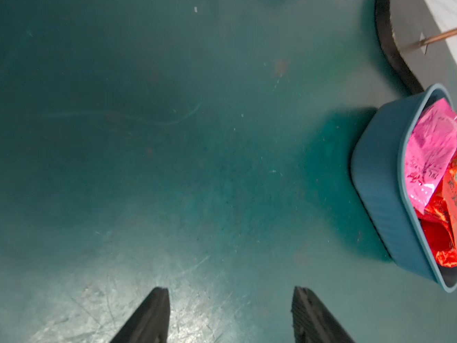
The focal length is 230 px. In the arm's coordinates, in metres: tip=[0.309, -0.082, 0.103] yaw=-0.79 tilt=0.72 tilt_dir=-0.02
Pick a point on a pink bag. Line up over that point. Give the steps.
Pink bag: pixel (439, 132)
Where the gripper would land: (167, 245)
Error right in the image: about 0.275 m
Error up in the image: about 0.093 m
Image right, in the arm's axes = (cos(yaw), sin(yaw)) = (cos(-0.79), sin(-0.79)) = (0.704, -0.710)
Image up, in the arm's axes = (-sin(yaw), cos(yaw)) = (0.710, 0.704)
Move = error right * image right + error up * image up = 0.275 * (0.704, -0.710) + 0.093 * (0.710, 0.704) = (0.260, -0.130) m
Target = tip + move = (0.309, -0.082) + (0.260, -0.130) = (0.569, -0.212) m
Distance to move = sqrt(0.260^2 + (-0.130)^2) = 0.291 m
Lined up before the move (within 0.02 m)? 0.291 >= 0.02, so no
